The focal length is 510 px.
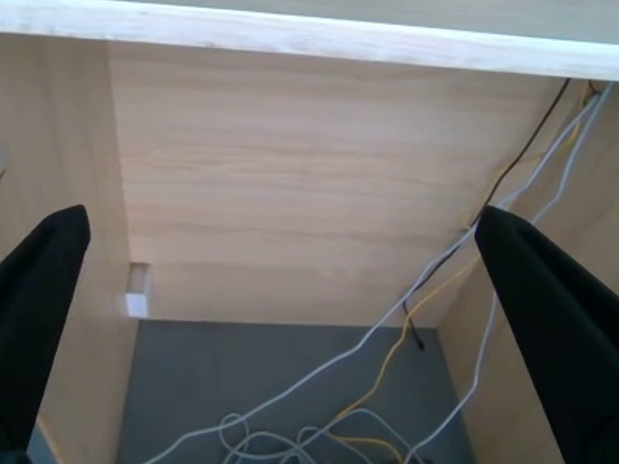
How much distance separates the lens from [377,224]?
3.382ft

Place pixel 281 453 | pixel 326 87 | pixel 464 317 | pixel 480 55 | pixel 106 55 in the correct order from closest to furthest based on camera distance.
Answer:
pixel 480 55, pixel 106 55, pixel 326 87, pixel 281 453, pixel 464 317

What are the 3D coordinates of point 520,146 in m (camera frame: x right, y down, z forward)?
(0.357, -0.143, 0.927)

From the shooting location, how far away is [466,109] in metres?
0.862

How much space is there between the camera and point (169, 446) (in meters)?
1.000

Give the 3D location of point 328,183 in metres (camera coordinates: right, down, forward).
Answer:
(0.031, -0.083, 0.941)

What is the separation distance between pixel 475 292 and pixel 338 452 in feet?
1.451

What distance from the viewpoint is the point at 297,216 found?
0.989 m

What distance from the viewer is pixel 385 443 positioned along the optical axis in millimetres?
1090

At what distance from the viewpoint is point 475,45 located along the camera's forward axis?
10.18 inches

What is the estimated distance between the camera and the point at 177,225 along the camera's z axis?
3.162 feet

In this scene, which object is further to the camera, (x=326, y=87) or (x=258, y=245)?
(x=258, y=245)

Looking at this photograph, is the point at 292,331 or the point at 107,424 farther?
the point at 292,331

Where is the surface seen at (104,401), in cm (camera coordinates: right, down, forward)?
(-34.8, 29.0, 82.5)

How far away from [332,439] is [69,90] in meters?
0.856

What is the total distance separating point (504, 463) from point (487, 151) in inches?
23.56

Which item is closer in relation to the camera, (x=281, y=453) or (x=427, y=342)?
(x=281, y=453)

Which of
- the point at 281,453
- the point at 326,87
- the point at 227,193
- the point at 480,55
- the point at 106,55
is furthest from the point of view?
the point at 281,453

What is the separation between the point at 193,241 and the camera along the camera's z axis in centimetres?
99.8

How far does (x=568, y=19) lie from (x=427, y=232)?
31.45 inches

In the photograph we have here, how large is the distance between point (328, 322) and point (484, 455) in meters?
0.429

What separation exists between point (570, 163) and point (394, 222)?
12.13 inches

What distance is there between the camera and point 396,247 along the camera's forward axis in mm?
1087
